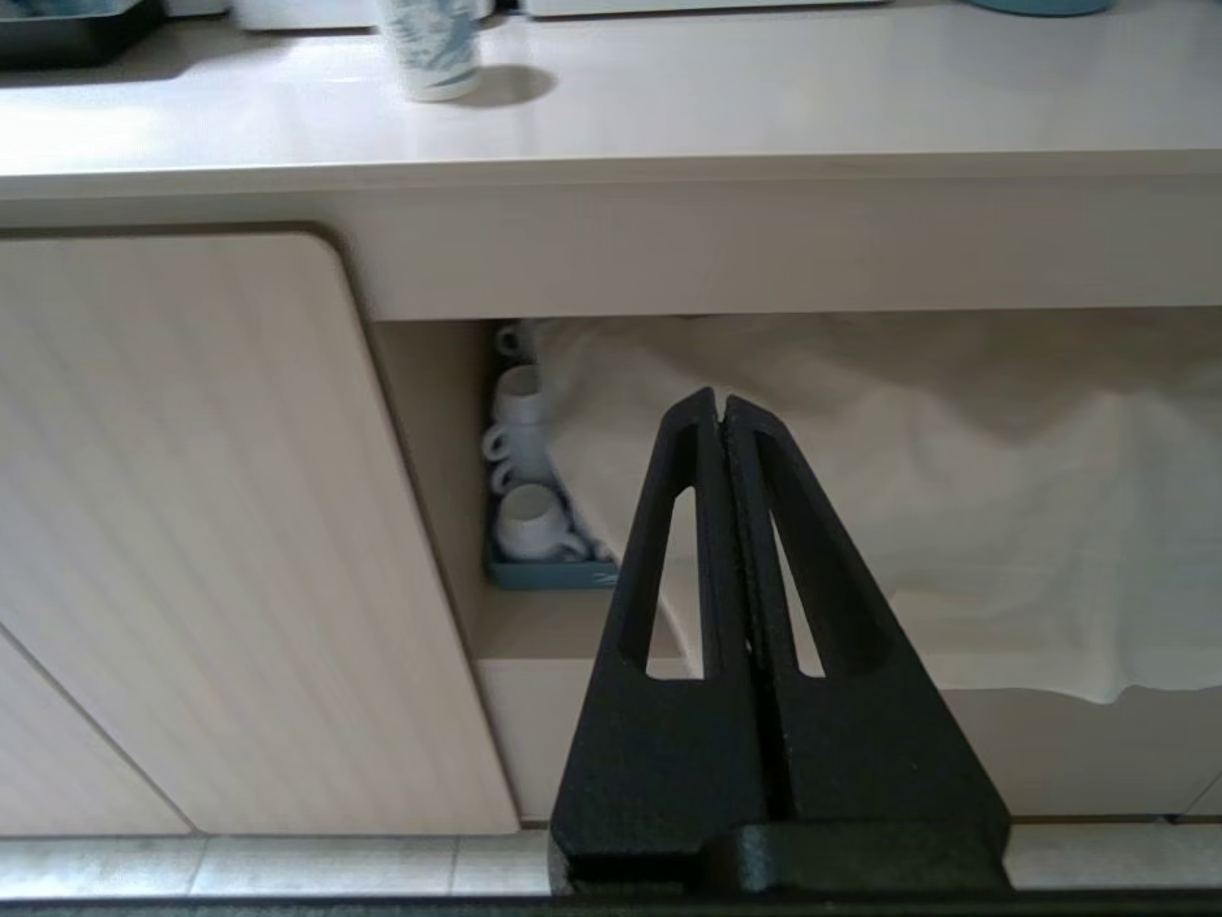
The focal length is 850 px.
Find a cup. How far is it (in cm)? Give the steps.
Location: (533, 524)
Edge pixels: (541, 486), (541, 560)
Size in pixels = 560 - 486 = 74 px
Physical size ≈ 7.4 cm
Depth = focal length × physical size / size in pixels = 850 × 7.4 / 74 = 85.0 cm
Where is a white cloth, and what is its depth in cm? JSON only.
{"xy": [1059, 456], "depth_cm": 74.8}
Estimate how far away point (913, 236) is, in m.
0.497
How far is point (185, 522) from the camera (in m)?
0.654
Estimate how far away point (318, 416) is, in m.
0.581
